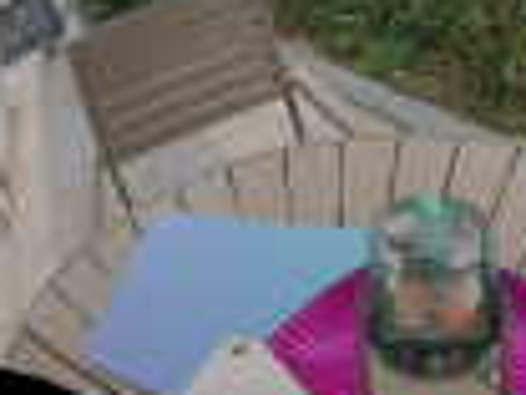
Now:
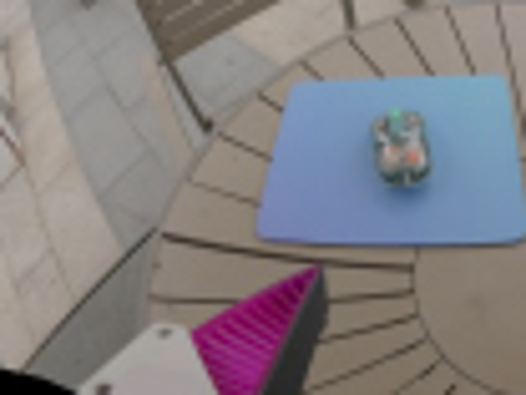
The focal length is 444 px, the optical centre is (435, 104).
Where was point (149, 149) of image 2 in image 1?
hidden
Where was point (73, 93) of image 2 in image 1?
[62, 177]
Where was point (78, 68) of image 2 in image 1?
[71, 154]
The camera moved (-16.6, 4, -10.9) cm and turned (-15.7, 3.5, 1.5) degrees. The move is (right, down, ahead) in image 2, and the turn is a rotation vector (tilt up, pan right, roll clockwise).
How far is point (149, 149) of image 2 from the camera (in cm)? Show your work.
In image 1: hidden, so can't triangulate
Estimated depth ≈ 137.8 cm
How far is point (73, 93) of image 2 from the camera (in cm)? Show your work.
In image 1: (62, 177)
Lens distortion: too large to triangulate
Estimated depth ≈ 158.3 cm
